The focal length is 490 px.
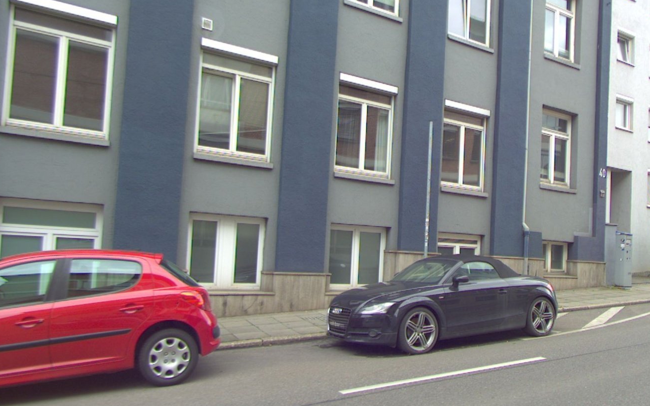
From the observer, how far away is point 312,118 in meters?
10.7

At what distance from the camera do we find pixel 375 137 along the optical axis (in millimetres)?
12070

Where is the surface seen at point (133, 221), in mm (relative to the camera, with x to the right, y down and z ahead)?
(-3380, 320, 9164)

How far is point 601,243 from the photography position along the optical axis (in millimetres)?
14636

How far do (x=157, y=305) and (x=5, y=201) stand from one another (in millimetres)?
4901

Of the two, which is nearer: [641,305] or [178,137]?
[178,137]

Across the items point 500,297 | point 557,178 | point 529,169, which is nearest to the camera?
point 500,297

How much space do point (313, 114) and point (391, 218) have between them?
2979 millimetres

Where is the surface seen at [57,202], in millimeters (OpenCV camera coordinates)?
(-4610, 6, 9087)

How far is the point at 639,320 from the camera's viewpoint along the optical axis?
27.9ft

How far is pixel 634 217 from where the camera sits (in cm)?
1955

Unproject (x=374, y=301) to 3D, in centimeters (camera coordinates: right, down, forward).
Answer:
(70, 132, 672)

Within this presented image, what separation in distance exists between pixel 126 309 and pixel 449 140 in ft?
40.7

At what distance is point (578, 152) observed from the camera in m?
14.5

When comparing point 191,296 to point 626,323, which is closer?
point 191,296

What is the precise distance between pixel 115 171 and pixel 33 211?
147 centimetres

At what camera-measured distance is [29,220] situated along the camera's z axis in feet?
29.4

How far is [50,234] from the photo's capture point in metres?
9.03

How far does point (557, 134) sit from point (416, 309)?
1040cm

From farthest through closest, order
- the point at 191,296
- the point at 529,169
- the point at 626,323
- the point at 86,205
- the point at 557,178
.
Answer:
the point at 557,178 → the point at 529,169 → the point at 86,205 → the point at 626,323 → the point at 191,296

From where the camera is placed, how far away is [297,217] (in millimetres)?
10413

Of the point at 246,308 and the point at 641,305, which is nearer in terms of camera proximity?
the point at 246,308

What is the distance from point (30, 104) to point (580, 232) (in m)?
16.5
